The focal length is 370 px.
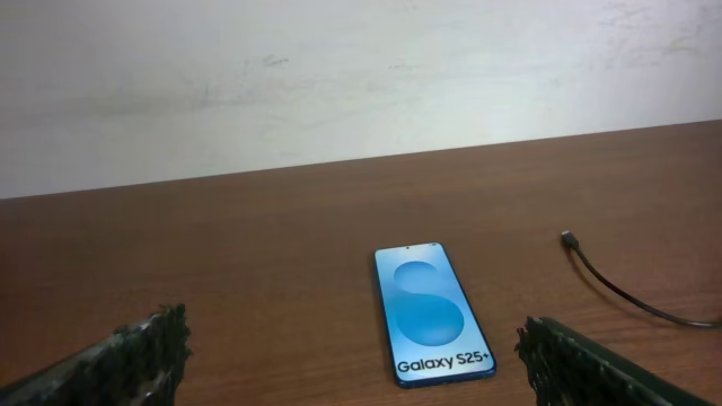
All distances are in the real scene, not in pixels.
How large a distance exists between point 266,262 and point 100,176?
1.232 feet

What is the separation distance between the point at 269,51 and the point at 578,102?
1.656ft

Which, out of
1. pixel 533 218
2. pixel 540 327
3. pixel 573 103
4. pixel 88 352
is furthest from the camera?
pixel 573 103

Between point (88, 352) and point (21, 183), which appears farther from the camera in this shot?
point (21, 183)

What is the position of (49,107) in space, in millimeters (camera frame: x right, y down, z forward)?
(-451, -139, 523)

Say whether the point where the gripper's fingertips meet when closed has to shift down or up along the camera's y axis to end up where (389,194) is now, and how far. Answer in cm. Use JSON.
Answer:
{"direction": "up", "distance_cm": 4.7}

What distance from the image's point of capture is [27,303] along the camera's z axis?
0.38 m

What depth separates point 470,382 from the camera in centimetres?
26.1

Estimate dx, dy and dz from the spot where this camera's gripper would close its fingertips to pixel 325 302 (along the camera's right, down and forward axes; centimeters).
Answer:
(-3.3, 5.9, 24.7)

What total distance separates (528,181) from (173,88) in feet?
1.72

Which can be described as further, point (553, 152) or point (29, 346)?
point (553, 152)

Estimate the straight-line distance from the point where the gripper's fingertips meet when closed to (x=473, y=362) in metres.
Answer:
0.21

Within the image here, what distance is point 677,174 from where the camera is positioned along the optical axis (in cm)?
48.9

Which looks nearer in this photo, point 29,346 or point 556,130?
point 29,346

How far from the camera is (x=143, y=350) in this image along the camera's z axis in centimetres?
7.9

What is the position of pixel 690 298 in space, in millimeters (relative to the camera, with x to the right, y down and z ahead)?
(281, 81, 310)

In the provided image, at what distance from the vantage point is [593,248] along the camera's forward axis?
37.4cm

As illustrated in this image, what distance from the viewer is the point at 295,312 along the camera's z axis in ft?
1.10

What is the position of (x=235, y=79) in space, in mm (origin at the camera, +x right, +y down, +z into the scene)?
(-183, -181, 529)

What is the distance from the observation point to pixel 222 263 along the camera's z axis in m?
0.41

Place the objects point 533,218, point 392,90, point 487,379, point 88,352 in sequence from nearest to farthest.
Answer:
1. point 88,352
2. point 487,379
3. point 533,218
4. point 392,90

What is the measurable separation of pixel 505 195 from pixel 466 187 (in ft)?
0.17

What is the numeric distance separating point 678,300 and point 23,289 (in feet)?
2.12

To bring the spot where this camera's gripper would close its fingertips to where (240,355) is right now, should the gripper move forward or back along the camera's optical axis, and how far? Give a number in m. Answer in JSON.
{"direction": "forward", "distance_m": 0.203}

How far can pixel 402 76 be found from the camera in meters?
0.56

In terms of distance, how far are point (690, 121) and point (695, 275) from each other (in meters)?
0.48

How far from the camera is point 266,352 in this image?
299 mm
